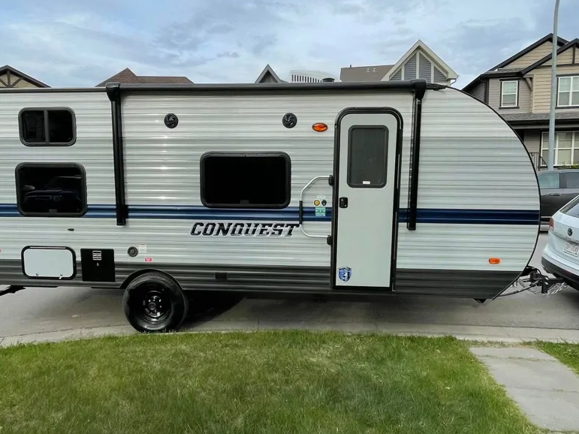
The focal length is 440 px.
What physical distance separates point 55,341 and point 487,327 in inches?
197

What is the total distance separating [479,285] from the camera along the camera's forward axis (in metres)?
4.80

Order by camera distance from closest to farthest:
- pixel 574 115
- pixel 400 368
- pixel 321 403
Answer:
pixel 321 403
pixel 400 368
pixel 574 115

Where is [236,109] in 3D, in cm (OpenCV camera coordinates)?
(-58, -116, 476)

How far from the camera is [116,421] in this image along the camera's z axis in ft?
10.4

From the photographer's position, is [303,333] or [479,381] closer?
[479,381]

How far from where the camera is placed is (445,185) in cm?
465

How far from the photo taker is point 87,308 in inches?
238

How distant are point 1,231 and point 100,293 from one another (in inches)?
78.2

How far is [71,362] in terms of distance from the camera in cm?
409

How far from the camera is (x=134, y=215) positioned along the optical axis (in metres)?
4.93

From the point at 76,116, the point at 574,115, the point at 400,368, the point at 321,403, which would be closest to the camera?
the point at 321,403

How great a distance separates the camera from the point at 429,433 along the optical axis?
3072 millimetres

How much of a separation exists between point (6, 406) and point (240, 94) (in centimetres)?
351

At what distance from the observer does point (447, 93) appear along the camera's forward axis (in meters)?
4.58

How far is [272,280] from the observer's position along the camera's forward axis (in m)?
4.96

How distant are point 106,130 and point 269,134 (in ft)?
5.88

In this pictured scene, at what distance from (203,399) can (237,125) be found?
274 cm

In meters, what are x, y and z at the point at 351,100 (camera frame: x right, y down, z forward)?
(0.64, -1.22, 4.67)

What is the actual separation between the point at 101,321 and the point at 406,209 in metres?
3.98

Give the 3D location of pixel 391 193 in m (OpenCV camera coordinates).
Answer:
(1.07, -0.25, 4.69)

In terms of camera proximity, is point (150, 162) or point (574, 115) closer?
point (150, 162)

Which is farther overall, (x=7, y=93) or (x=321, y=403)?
(x=7, y=93)
